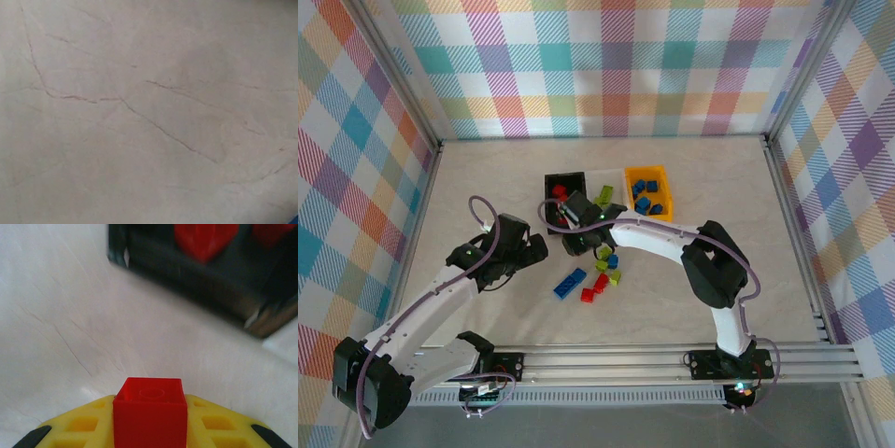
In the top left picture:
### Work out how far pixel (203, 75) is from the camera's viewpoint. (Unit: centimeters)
~23 centimeters

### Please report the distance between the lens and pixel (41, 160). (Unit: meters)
~0.21 meters

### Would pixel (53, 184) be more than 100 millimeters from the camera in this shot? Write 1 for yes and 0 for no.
1

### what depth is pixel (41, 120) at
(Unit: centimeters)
~21 centimeters

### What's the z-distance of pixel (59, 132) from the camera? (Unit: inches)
~8 inches

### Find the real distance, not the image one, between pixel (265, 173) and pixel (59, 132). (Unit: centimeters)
~11 centimeters

